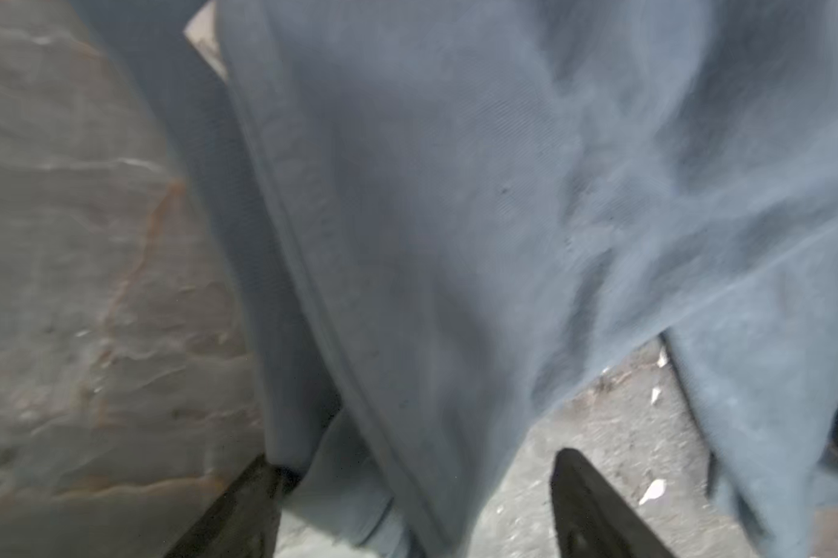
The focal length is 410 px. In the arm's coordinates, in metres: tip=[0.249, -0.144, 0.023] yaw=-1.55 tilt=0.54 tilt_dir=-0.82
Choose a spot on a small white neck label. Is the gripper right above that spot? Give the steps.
Small white neck label: at (205, 40)
Spot straight below the gripper: (389, 449)
Gap right in the picture ≈ -0.039 m
Gap up in the picture ≈ 0.090 m
Picture right, in the arm's axes = (cos(yaw), sin(yaw)) = (cos(-1.55), sin(-1.55)) = (0.021, -1.000)
Picture up, in the arm's axes = (-sin(yaw), cos(yaw)) = (1.000, 0.021)
Move = gap right · picture right + gap up · picture up = -0.039 · (0.021, -1.000) + 0.090 · (1.000, 0.021) = (0.089, 0.041) m
Goal = tip + move = (0.249, -0.144) + (0.089, 0.041) = (0.338, -0.103) m
Distance to move = √(0.089² + 0.041²) = 0.098 m
Lined up (within 0.02 m)? 0.098 ≥ 0.02, so no
